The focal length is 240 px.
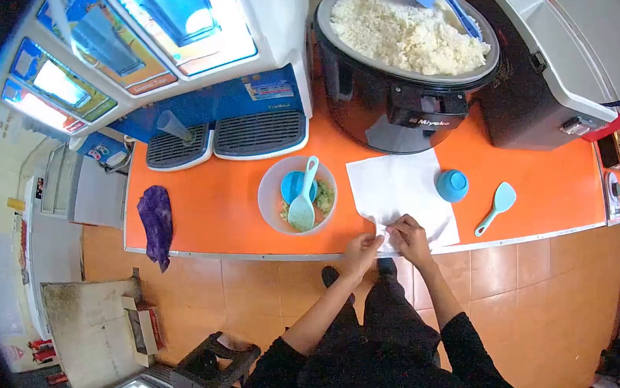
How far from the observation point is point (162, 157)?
0.631m

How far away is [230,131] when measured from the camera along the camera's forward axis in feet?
1.978

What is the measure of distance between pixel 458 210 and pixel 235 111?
83.4 centimetres

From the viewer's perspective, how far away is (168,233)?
0.669m

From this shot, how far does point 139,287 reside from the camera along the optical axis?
5.330ft

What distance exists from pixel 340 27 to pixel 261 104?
0.281m

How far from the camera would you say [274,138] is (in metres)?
0.591

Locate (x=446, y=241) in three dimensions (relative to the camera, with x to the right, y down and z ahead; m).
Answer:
(0.348, 0.121, 0.537)

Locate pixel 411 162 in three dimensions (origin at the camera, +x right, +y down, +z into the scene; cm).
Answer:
(26.4, -8.4, 58.6)

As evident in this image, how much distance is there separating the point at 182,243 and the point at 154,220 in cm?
15.2

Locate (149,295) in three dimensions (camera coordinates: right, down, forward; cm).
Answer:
(-142.9, 83.5, 160.1)

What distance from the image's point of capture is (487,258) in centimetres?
120.9

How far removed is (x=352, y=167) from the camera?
61.7 centimetres

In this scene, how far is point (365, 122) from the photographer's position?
1.884ft

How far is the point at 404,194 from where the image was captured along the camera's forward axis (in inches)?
22.63
